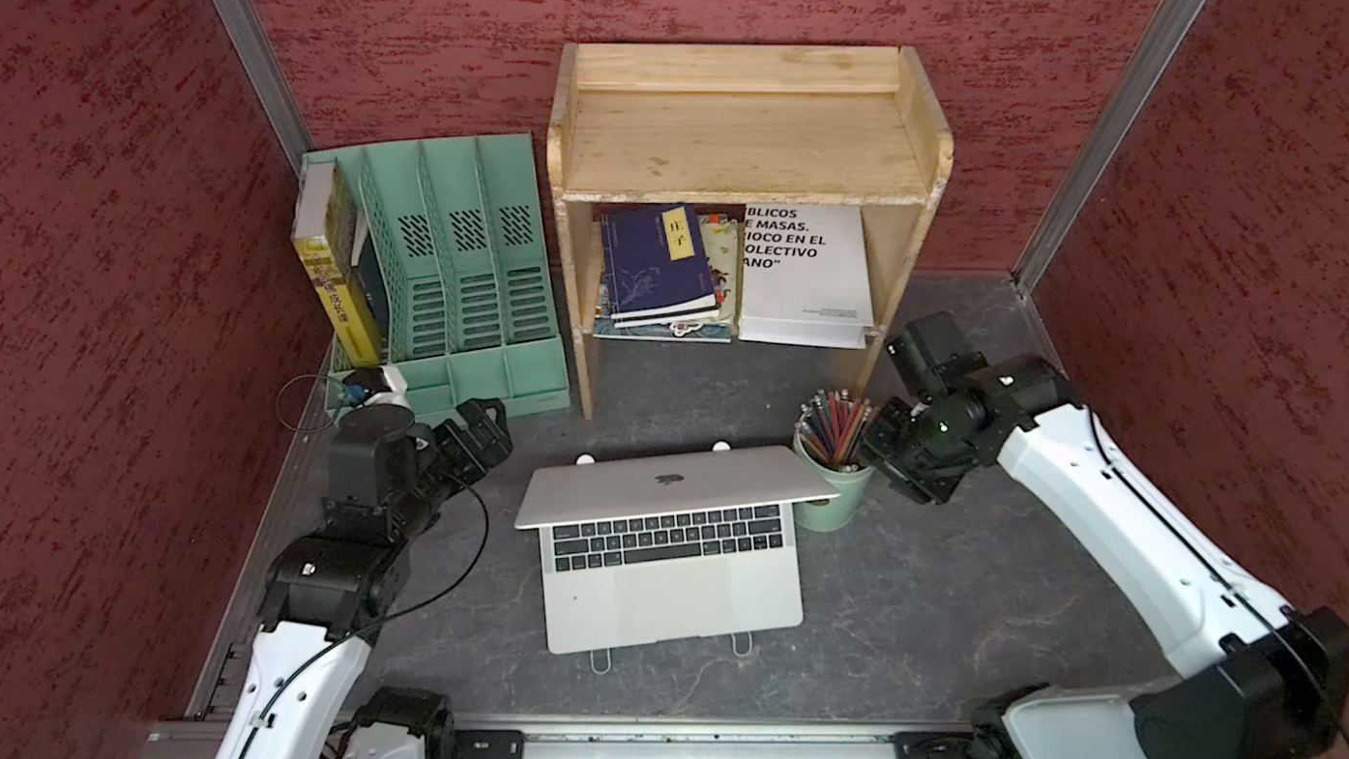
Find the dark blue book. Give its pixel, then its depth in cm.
(656, 261), 90.5 cm
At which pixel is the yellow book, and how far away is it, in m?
(323, 230), 0.909 m
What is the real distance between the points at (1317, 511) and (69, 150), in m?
1.283
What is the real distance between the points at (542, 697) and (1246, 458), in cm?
85.6
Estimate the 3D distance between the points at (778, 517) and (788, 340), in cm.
21.7
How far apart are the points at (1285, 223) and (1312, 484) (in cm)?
27.8
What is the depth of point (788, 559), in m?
0.842
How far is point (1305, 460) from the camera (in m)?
0.734
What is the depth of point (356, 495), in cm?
52.7
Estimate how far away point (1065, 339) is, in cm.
115.5
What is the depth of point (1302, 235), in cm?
73.6
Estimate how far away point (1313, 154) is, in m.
0.729
